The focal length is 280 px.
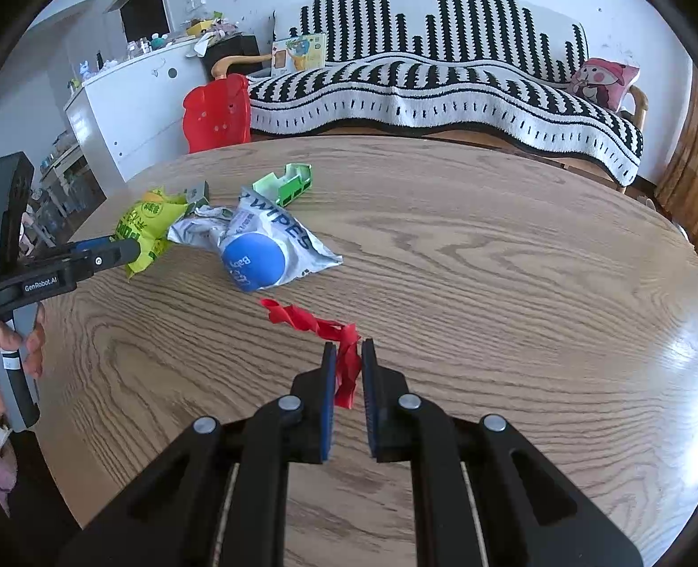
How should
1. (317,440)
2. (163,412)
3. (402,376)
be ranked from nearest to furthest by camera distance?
(317,440)
(402,376)
(163,412)

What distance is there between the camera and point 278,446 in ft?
0.198

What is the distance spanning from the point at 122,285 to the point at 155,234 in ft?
0.346

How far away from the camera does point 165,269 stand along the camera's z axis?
0.725 feet

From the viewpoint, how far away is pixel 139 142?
2.905 ft

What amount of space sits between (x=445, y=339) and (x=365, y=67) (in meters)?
0.974

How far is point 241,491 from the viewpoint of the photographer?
0.045 m

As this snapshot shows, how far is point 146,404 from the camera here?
136 mm

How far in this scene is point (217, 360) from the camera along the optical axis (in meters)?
0.155

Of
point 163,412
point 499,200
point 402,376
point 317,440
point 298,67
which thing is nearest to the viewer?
point 317,440

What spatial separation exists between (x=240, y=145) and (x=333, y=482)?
1.603 feet

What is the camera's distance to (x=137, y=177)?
1.515 feet

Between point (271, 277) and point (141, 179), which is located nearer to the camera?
point (271, 277)

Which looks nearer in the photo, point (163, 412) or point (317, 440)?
point (317, 440)

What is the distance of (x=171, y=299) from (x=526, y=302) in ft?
0.879

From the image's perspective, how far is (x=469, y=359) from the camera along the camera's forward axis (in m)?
0.137

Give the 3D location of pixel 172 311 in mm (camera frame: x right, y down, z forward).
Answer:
(-141, 23, 186)

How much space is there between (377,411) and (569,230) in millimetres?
243

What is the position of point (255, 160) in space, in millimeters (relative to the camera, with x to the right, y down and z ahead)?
(-133, -176, 346)

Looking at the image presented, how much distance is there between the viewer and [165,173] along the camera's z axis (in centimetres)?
41.4

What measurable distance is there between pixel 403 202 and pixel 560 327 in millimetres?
165

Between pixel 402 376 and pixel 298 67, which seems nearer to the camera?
pixel 402 376

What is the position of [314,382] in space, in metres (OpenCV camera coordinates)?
(-0.012, 0.035, 0.091)
